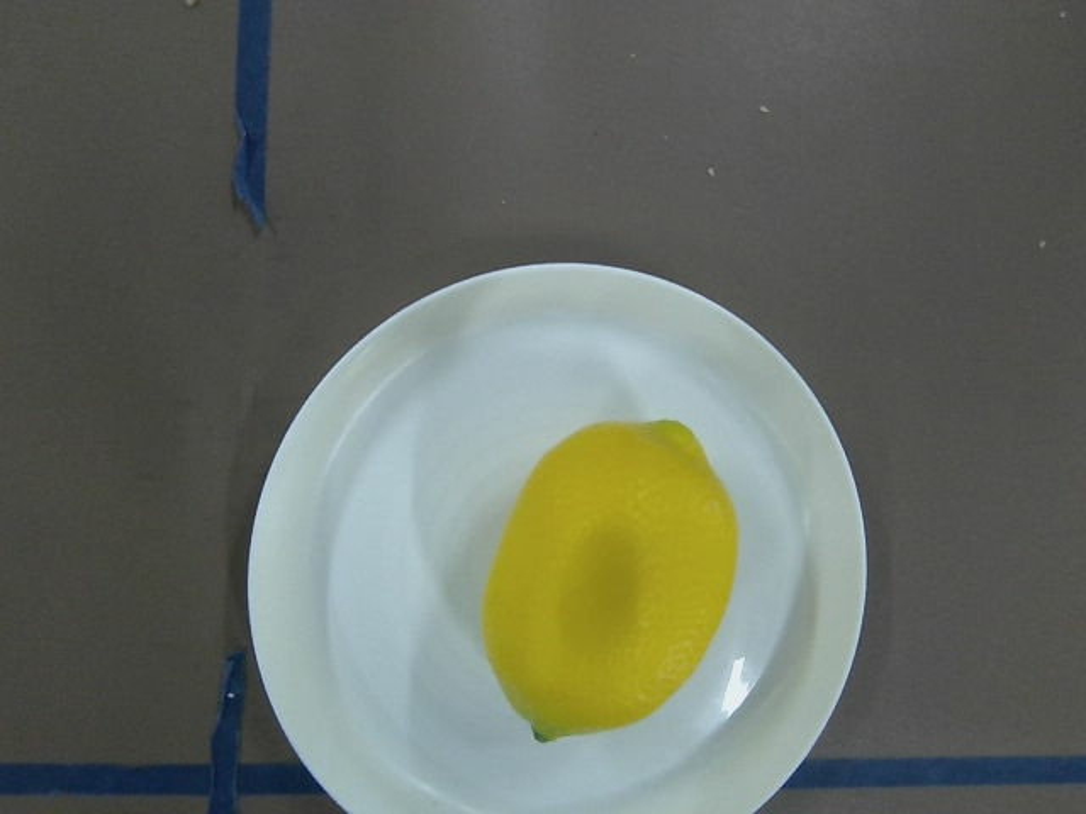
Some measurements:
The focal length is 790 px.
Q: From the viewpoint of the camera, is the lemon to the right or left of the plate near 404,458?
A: right
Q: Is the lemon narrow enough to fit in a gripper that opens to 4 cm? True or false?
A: false
